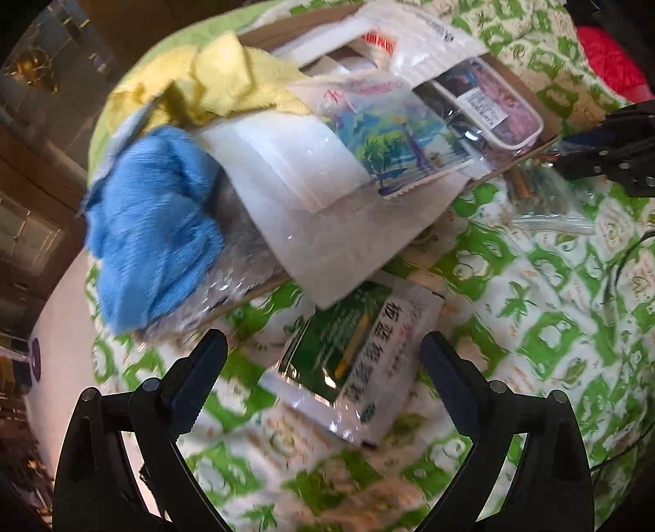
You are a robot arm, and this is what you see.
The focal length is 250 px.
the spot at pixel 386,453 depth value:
9 centimeters
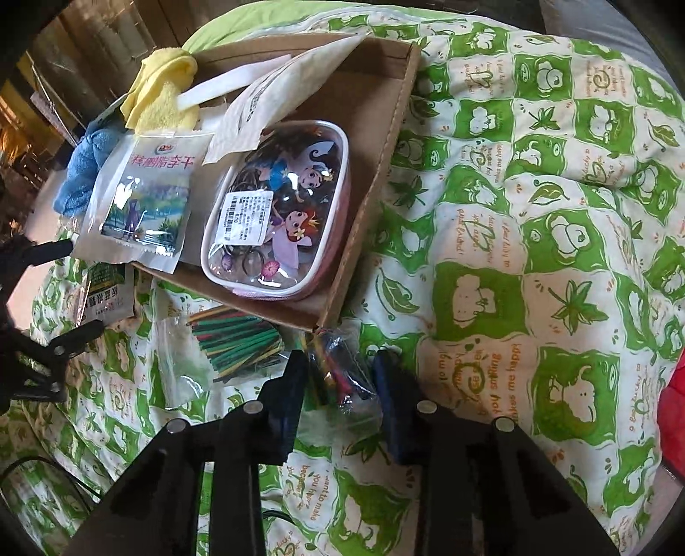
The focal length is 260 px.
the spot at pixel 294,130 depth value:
13 centimeters
